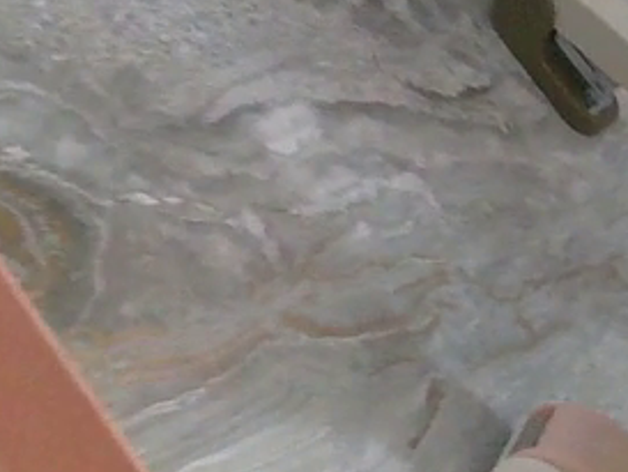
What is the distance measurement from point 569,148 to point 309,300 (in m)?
0.138

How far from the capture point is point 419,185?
28.9cm

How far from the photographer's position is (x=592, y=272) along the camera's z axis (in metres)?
0.312

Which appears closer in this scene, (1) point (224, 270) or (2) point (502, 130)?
(1) point (224, 270)

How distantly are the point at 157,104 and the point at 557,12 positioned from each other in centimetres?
15.7

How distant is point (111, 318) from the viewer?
0.721 ft

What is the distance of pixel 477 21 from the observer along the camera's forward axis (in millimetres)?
340

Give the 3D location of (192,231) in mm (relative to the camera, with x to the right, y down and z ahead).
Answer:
(-32, -1, 241)

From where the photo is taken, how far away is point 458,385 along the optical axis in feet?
0.863

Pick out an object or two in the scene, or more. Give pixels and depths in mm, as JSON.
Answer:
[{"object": "tan mini stapler", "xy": [580, 42], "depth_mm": 324}]

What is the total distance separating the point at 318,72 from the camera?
0.946ft

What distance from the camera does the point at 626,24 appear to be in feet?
1.044

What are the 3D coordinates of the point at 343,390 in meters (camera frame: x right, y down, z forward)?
(0.008, 0.041, 0.243)

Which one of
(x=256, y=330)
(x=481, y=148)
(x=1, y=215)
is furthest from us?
(x=481, y=148)

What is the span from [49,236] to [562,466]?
141mm

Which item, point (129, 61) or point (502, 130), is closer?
point (129, 61)

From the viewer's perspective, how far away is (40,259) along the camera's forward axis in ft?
0.712

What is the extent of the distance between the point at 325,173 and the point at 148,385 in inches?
3.48
